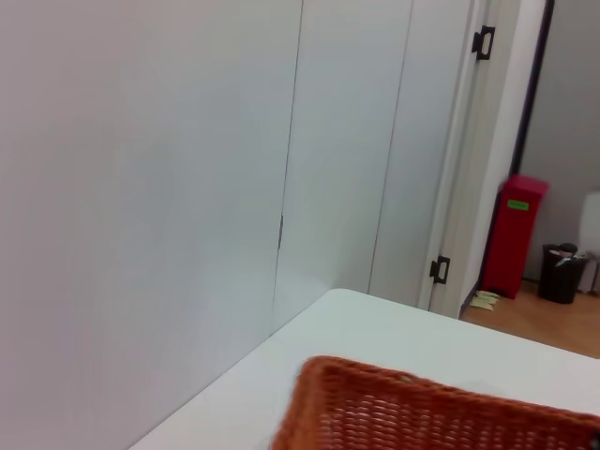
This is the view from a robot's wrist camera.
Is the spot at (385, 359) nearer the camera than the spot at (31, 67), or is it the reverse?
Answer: the spot at (31, 67)
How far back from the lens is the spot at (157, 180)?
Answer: ~0.454 m
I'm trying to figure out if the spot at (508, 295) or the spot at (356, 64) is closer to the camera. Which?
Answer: the spot at (356, 64)
